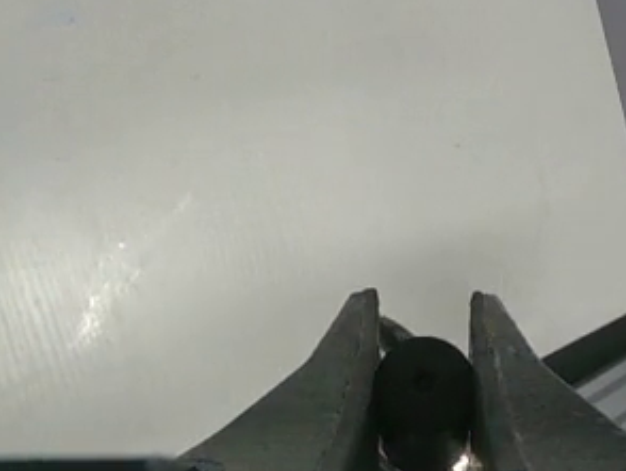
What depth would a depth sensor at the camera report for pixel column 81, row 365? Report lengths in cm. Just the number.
47.2
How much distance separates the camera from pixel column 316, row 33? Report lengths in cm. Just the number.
57.4
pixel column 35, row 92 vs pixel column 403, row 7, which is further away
pixel column 403, row 7
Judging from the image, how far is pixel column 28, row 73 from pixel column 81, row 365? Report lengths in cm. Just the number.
15.9
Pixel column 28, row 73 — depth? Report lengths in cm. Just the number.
47.2
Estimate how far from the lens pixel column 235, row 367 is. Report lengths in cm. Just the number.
51.8
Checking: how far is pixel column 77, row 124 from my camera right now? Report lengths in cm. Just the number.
48.3
